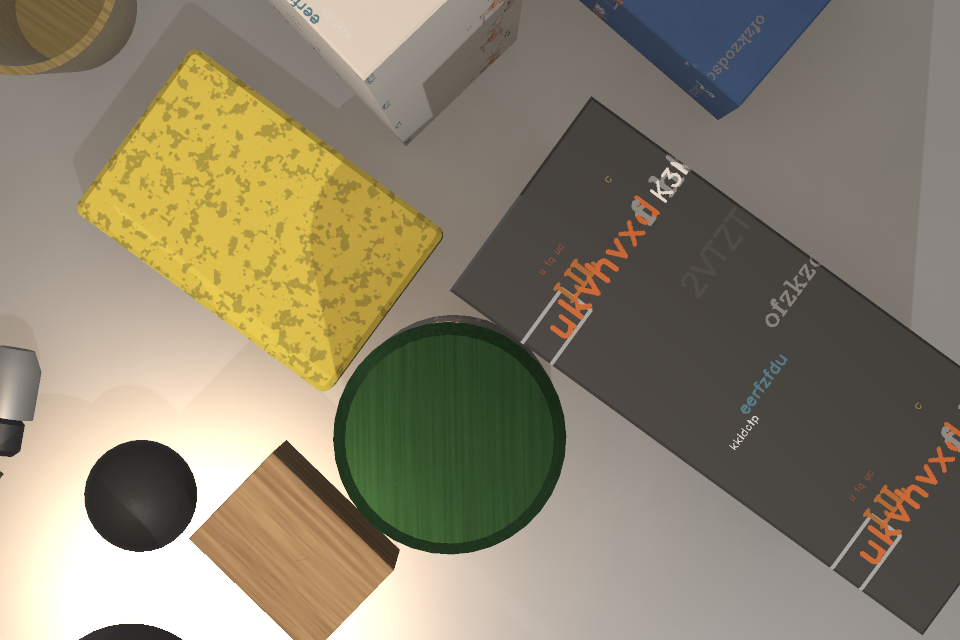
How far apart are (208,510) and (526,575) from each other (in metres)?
0.119

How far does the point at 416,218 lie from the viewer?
789mm

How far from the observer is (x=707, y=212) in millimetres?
591

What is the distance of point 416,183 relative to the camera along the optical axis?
2.667 ft

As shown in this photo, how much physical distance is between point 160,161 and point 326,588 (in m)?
0.162

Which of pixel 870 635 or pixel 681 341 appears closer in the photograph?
pixel 681 341

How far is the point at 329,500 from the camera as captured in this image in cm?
77.5

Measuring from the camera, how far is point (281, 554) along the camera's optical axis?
0.761 metres

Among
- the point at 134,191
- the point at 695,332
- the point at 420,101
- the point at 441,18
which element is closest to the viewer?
the point at 441,18

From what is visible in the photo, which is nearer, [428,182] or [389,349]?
[389,349]

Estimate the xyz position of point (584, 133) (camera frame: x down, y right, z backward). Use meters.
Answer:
(-0.049, 0.028, -0.590)

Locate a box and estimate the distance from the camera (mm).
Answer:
(735, 357), 591 mm

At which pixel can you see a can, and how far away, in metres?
[450, 435], 0.705 metres

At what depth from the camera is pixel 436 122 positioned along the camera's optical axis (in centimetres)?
81.2

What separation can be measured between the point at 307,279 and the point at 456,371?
0.105 meters

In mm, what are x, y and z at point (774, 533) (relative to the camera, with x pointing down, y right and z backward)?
(78, 108, -816)

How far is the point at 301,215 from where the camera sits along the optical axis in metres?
0.789

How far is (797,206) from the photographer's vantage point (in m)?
0.813

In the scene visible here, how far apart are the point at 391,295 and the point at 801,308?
0.754ft
